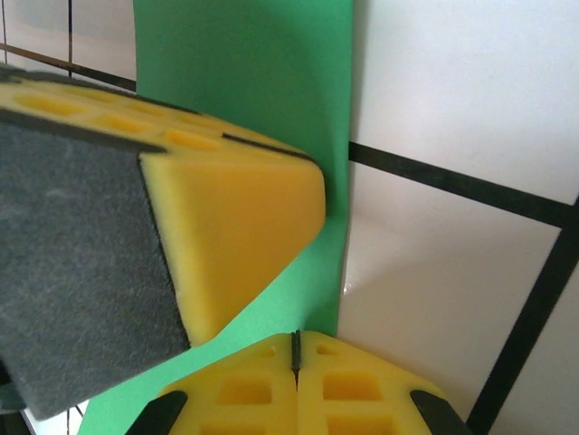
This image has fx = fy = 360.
- Compare the depth of pixel 566,118 and the green strip located at 263,81. Which is farther?
- The green strip located at 263,81
- Compute the depth of pixel 412,82 in camera coordinates.
- 6.9 cm
- Which sits in front relative to the camera, pixel 449,406 or pixel 350,157?
- Pixel 449,406
